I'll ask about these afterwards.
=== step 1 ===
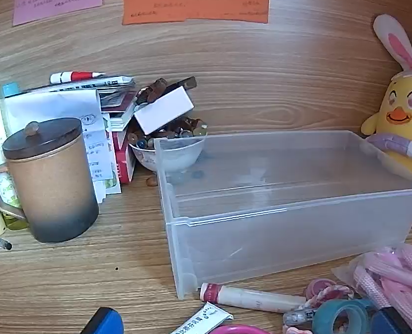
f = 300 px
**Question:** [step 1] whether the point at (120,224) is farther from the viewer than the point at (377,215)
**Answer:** Yes

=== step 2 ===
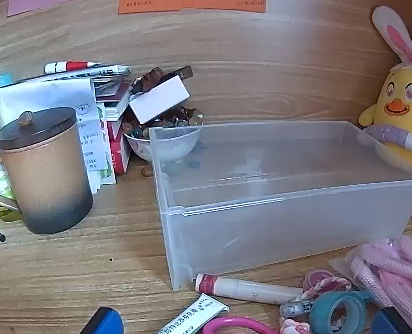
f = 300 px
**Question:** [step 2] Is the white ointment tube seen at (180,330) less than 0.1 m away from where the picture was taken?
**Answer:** No

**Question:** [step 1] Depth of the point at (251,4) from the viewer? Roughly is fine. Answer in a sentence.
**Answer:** The camera is 0.40 m from the point at (251,4).

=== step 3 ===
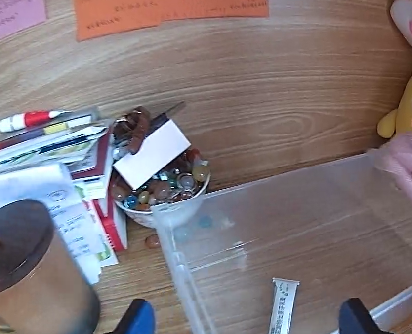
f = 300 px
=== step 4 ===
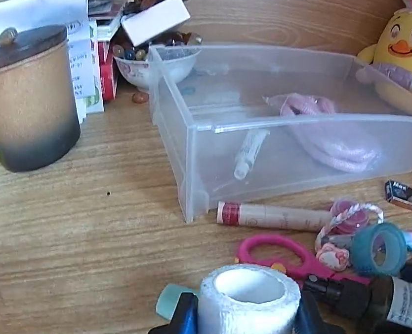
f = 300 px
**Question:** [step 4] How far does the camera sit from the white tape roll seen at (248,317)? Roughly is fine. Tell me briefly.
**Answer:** 0.09 m.

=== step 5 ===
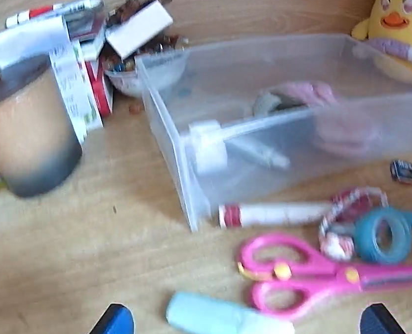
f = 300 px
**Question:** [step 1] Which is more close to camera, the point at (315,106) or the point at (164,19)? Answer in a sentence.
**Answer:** The closer one is the point at (164,19).

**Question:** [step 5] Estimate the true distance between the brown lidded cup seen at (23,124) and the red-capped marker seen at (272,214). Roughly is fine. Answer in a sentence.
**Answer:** It's about 0.21 m.

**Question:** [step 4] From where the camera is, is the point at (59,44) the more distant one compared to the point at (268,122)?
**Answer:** Yes

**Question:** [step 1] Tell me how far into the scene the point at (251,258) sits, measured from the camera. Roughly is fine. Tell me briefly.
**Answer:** Around 0.23 m.

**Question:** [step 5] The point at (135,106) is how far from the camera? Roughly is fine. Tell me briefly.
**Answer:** 0.36 m.

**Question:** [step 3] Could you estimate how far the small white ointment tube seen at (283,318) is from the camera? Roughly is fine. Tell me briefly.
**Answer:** Estimated at 0.21 m.

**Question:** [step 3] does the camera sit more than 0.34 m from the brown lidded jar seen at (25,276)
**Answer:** No

